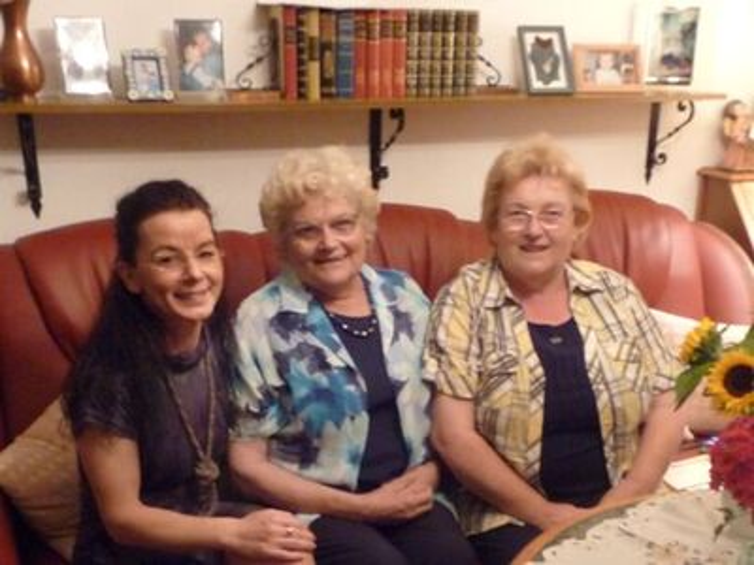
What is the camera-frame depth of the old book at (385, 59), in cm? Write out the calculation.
Opposite edges: (386, 10), (386, 98)
Real size across the line of sight ≈ 22.1 cm
Size in the image = 98 − 10 = 88 px
Focal length ≈ 610 px
Depth = focal length × real size / size in the image = 610 × 22.1 / 88 = 153.2 cm
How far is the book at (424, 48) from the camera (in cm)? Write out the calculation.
Opposite edges: (426, 9), (424, 96)
Real size across the line of sight ≈ 22.1 cm
Size in the image = √((426 − 424)² + (96 − 9)²) = 87 px
Depth = focal length × real size / size in the image = 610 × 22.1 / 87 = 155.0 cm
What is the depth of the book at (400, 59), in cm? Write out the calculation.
Opposite edges: (399, 9), (399, 98)
Real size across the line of sight ≈ 22.5 cm
Size in the image = 98 − 9 = 89 px
Depth = focal length × real size / size in the image = 610 × 22.5 / 89 = 154.2 cm
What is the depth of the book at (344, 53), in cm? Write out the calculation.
Opposite edges: (346, 10), (345, 97)
Real size across the line of sight ≈ 21.7 cm
Size in the image = √((346 − 345)² + (97 − 10)²) = 87 px
Depth = focal length × real size / size in the image = 610 × 21.7 / 87 = 152.1 cm
